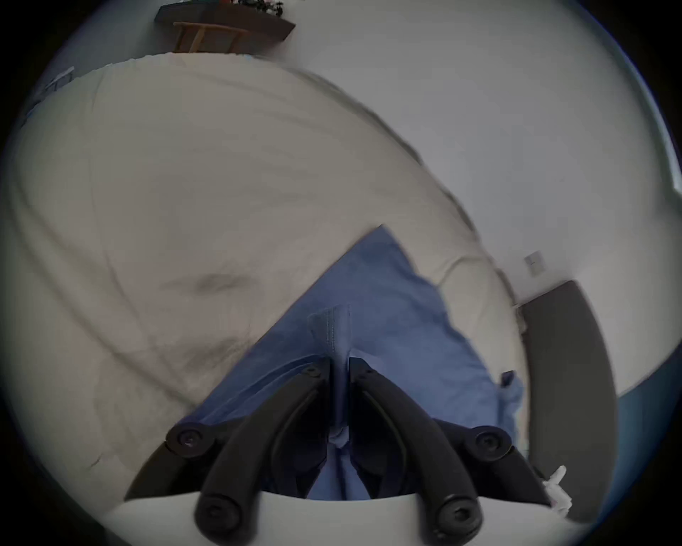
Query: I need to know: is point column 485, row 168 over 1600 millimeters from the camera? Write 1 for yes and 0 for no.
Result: 0
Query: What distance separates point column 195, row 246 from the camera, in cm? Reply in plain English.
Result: Seen from the camera, point column 195, row 246 lies at a depth of 11 centimeters.
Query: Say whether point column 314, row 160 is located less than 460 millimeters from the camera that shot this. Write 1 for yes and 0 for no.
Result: 1
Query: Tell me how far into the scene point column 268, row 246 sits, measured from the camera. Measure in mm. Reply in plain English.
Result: Point column 268, row 246 lies at roughly 152 millimeters from the camera.
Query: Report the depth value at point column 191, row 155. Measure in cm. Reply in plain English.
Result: The distance from the camera to point column 191, row 155 is 14 centimeters.
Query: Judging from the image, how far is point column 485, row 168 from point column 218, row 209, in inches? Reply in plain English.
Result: The distance of point column 485, row 168 from point column 218, row 209 is about 44 inches.
